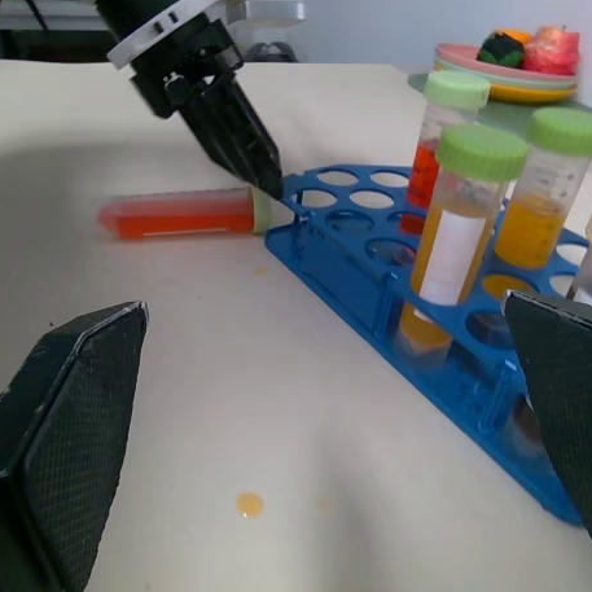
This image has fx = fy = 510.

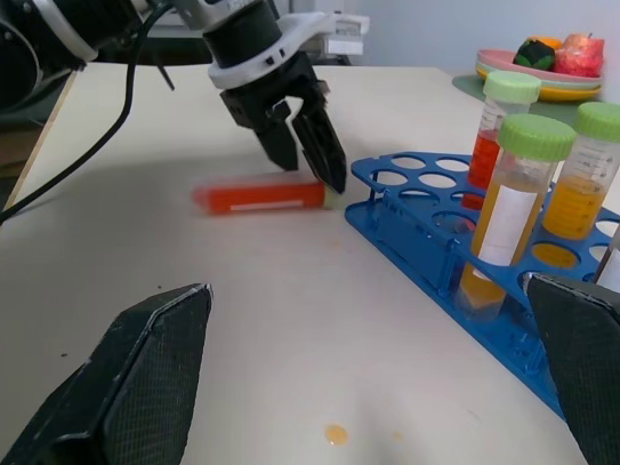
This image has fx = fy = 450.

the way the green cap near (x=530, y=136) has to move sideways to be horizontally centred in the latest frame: left.
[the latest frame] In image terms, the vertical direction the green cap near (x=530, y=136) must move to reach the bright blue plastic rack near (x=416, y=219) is down.
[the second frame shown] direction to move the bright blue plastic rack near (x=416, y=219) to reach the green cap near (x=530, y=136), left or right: right
